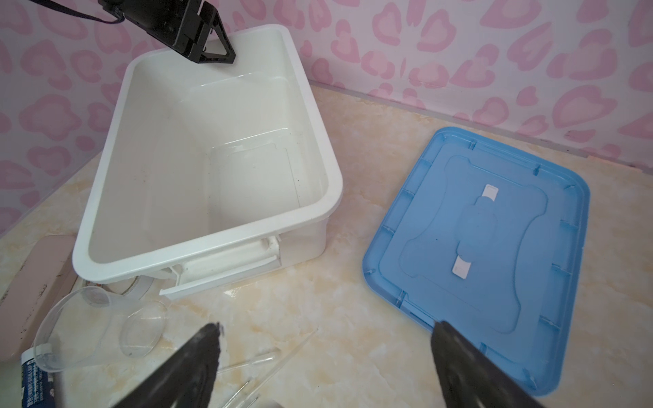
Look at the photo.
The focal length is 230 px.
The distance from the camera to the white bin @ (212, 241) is 208 millimetres.
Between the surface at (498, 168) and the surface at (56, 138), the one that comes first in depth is the surface at (498, 168).
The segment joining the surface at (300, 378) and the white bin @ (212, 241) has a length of 197 millimetres.
